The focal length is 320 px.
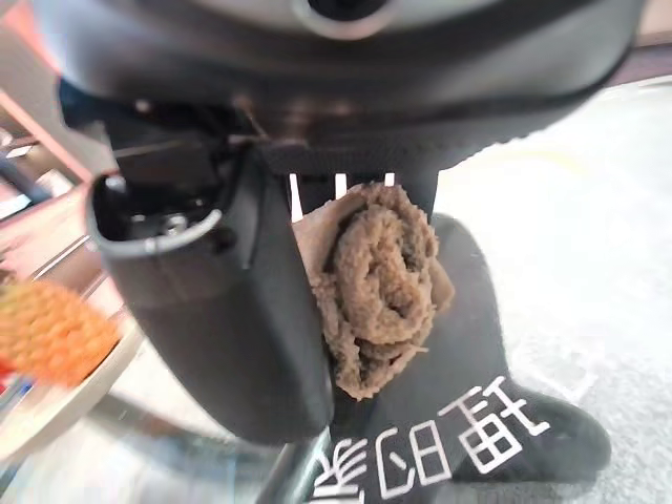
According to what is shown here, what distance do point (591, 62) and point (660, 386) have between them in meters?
0.527

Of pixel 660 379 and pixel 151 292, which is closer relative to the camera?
pixel 151 292

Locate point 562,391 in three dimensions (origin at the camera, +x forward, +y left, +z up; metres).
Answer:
(0.442, -0.321, -0.184)

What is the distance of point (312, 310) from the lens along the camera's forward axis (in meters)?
0.083

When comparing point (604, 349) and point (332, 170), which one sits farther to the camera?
point (604, 349)

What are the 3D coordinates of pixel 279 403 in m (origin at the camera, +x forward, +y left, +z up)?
(0.082, 0.013, -0.037)

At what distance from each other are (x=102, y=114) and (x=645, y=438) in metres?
0.549

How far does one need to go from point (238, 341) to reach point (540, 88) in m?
0.071

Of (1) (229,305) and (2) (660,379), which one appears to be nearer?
(1) (229,305)

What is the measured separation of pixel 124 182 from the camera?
0.192 feet

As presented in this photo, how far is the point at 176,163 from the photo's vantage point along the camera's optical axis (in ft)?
0.183

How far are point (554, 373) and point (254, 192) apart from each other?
1.827 ft

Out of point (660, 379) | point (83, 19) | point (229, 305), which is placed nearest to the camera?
point (83, 19)

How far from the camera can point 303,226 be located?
0.087 meters

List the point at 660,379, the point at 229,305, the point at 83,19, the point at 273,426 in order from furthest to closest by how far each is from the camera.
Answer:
the point at 660,379 > the point at 273,426 > the point at 229,305 > the point at 83,19

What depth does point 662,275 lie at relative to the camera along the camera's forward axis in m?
0.476

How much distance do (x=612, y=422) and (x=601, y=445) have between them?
61mm

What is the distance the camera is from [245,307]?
0.064m

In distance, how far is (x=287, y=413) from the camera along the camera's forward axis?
8.4cm

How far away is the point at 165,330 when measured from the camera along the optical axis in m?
0.064

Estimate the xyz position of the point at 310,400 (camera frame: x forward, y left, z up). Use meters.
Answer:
(0.086, 0.006, -0.038)

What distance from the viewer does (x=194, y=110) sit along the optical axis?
5.2 centimetres

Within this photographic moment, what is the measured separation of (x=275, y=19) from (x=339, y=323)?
0.227ft
